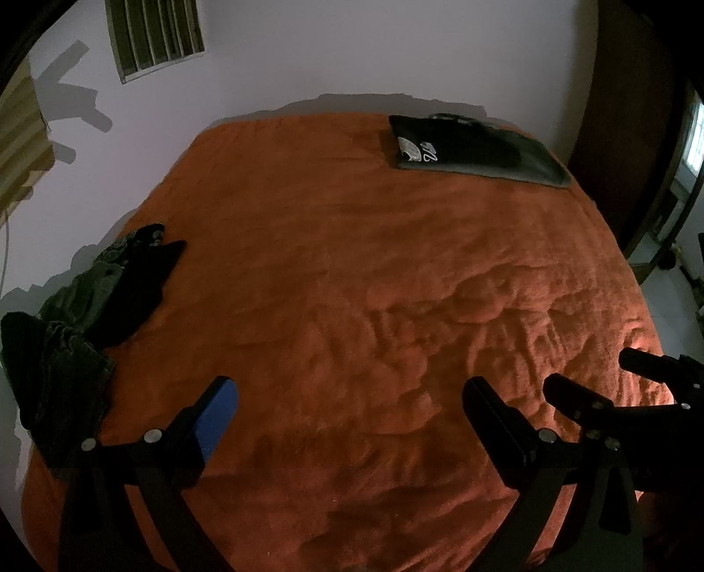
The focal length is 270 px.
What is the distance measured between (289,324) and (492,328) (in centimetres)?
30.7

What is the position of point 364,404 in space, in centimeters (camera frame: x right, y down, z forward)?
(1.8, 13.9, 32.5)

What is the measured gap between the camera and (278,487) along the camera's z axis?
26.5 cm

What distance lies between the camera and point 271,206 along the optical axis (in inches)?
22.18

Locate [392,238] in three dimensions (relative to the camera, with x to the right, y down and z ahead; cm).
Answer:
(7.8, -10.4, 48.1)

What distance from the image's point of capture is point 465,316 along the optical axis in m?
0.383

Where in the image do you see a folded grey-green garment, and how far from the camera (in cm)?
(546, 169), 57.0 cm

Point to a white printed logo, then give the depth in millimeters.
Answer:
[411, 150], 592 millimeters

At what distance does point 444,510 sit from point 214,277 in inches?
20.44

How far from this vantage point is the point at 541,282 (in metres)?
0.406

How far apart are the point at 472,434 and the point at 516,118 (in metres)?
1.315

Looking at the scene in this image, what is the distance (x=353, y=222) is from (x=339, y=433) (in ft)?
1.224

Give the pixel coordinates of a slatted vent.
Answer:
[154,34]

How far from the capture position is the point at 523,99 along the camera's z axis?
0.780m

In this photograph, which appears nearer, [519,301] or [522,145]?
[519,301]

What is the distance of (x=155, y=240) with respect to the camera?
52.6 cm

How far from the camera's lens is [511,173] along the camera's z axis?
1.870 ft

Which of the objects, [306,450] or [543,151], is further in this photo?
[543,151]

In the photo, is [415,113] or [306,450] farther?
[415,113]

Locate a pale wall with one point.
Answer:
[330,48]

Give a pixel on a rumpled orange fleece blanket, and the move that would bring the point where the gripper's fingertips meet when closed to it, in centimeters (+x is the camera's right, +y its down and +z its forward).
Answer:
(352, 273), offset (0.4, -7.1, 31.0)

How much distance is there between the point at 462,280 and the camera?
1.376 feet
